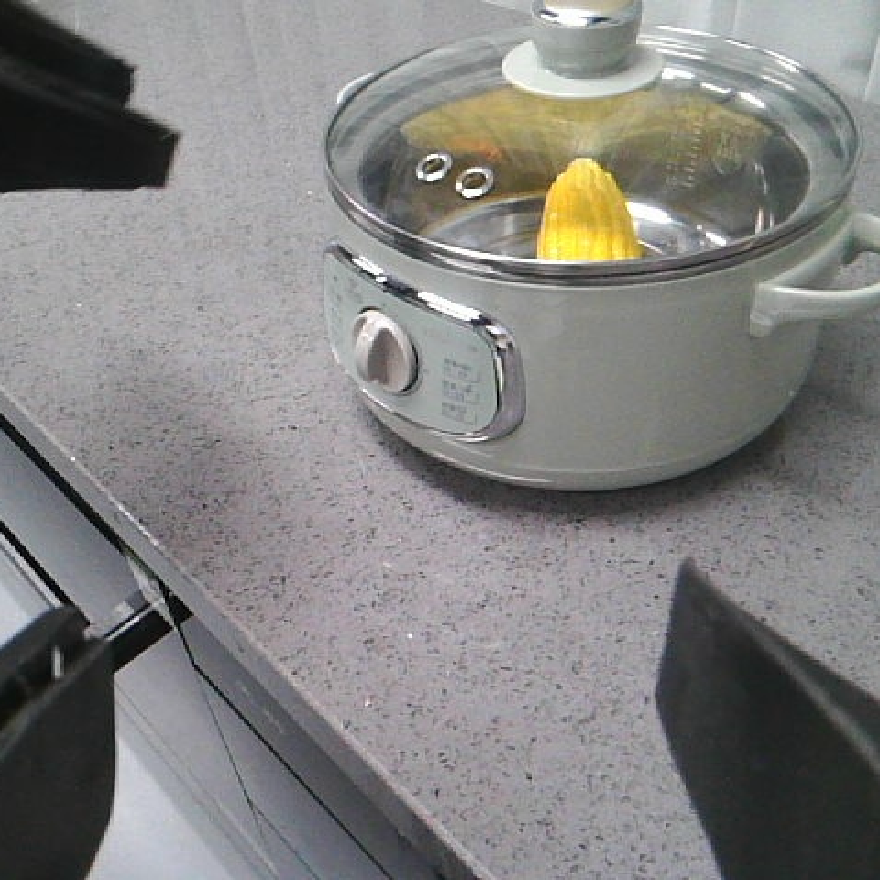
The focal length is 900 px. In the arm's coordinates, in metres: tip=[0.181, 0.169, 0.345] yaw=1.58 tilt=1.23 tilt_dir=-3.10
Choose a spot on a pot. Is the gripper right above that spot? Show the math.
Pot: at (534, 371)
Spot straight below the gripper: below the image
Error right in the image ≈ 0.053 m
Error up in the image ≈ 0.223 m
Image right, in the arm's axes = (cos(yaw), sin(yaw)) = (cos(1.58), sin(1.58)) = (-0.009, 1.000)
Image up, in the arm's axes = (-sin(yaw), cos(yaw)) = (-1.000, -0.009)
Move = error right × image right + error up × image up = 0.053 × (-0.009, 1.000) + 0.223 × (-1.000, -0.009) = (-0.223, 0.051) m
Goal = tip + move = (0.181, 0.169) + (-0.223, 0.051) = (-0.042, 0.220) m
Length of the move = √((-0.223)² + 0.051²) = 0.229 m
Lined up (within 0.02 m)? 0.229 ≥ 0.02, so no
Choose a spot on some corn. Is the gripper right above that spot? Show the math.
Corn: at (585, 224)
Spot straight below the gripper: below the image
Error right in the image ≈ 0.093 m
Error up in the image ≈ 0.330 m
Image right, in the arm's axes = (cos(yaw), sin(yaw)) = (cos(1.58), sin(1.58)) = (-0.009, 1.000)
Image up, in the arm's axes = (-sin(yaw), cos(yaw)) = (-1.000, -0.009)
Move = error right × image right + error up × image up = 0.093 × (-0.009, 1.000) + 0.330 × (-1.000, -0.009) = (-0.331, 0.090) m
Goal = tip + move = (0.181, 0.169) + (-0.331, 0.090) = (-0.150, 0.259) m
Length of the move = √((-0.331)² + 0.090²) = 0.343 m
Lined up (within 0.02 m)? 0.343 ≥ 0.02, so no
